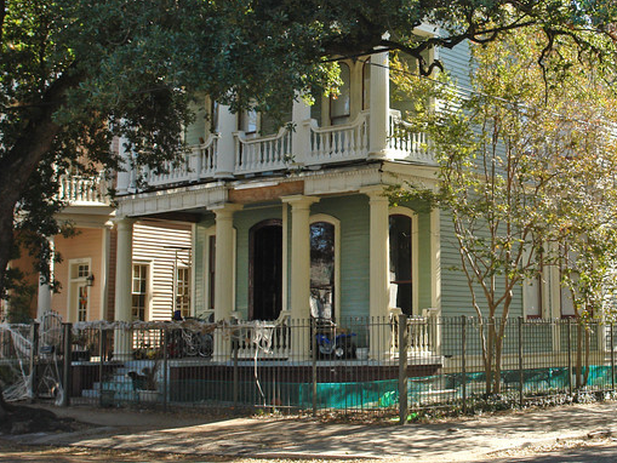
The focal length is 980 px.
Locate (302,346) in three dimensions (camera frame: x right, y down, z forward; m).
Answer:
(-0.11, 2.38, 20.82)

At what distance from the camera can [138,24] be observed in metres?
13.8

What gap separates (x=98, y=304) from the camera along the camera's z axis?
1267 inches

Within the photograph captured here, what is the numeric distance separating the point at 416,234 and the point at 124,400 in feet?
24.3

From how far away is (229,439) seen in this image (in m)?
16.2

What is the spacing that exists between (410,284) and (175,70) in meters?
11.0

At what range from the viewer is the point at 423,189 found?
19626 millimetres

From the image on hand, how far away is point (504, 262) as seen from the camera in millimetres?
17909

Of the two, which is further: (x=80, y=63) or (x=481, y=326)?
(x=481, y=326)

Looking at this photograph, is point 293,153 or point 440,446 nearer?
point 440,446

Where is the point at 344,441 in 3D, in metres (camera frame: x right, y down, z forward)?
(0.58, 3.23, 15.40)

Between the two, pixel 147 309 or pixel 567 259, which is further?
pixel 147 309

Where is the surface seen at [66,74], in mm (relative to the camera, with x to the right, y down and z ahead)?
(-4179, -2728, 17260)

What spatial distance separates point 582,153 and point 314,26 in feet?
22.9

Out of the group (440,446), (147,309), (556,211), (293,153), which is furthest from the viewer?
(147,309)

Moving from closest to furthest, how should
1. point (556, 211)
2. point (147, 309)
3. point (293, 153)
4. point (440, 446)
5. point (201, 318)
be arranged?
1. point (440, 446)
2. point (556, 211)
3. point (293, 153)
4. point (201, 318)
5. point (147, 309)

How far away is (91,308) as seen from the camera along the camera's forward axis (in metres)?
32.4

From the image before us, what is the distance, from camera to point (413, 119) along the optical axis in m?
19.1

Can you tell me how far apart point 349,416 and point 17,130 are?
8293 millimetres

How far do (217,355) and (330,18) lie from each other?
9.83 m

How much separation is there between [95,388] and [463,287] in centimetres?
891

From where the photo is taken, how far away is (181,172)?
24.0 m

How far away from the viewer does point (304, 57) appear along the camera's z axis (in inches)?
543
